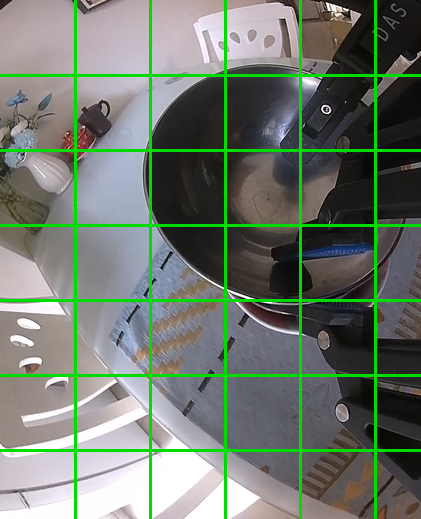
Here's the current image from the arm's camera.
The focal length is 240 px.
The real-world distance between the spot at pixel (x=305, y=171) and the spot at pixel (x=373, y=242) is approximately 8.9 cm.
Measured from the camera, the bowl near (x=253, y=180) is 14.0 cm away.
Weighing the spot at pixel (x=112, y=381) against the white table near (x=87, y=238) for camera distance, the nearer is the spot at pixel (x=112, y=381).
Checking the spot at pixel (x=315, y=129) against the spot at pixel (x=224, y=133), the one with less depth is the spot at pixel (x=315, y=129).
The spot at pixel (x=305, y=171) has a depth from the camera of 13.5 cm.
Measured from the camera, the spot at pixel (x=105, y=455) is 57.8 cm away.
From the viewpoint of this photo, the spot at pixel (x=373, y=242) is 6.2 cm away.
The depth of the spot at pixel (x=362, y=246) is 6.4 cm.
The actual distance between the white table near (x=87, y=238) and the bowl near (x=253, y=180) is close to 35.0 cm.
